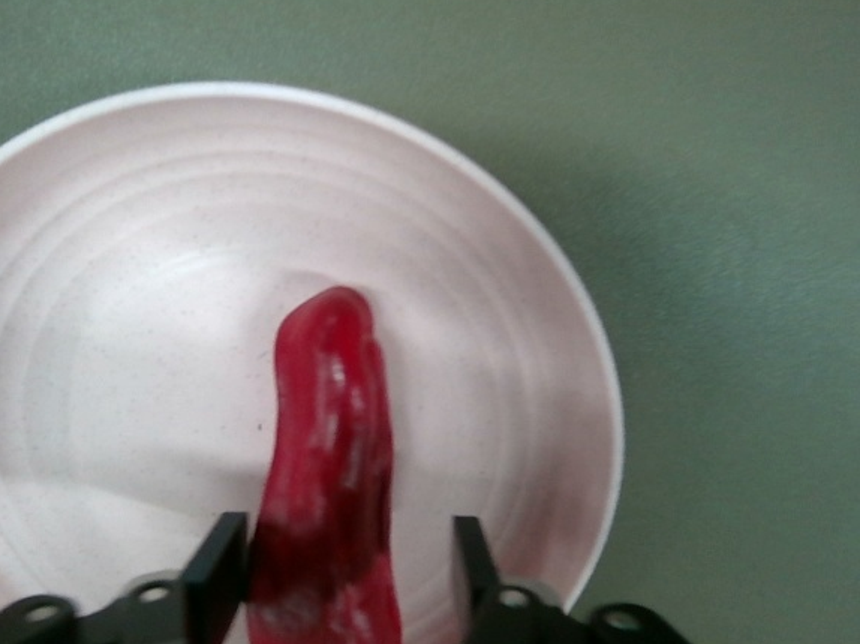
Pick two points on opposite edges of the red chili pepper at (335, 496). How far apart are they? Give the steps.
Physical size ≈ 3.4 cm
Edges: (262, 502), (389, 492)
Apparent size = √((389 − 262)² + (502 − 492)²) = 127 px
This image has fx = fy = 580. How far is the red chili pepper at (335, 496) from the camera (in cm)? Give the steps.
Depth = focal length × physical size / apparent size = 580 × 3.4 / 127 = 15.5 cm
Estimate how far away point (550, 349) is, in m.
0.15
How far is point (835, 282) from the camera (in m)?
0.17
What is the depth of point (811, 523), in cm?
19.8
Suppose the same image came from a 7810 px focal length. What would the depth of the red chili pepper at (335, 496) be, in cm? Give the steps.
Depth = focal length × physical size / apparent size = 7810 × 3.4 / 127 = 209.1 cm
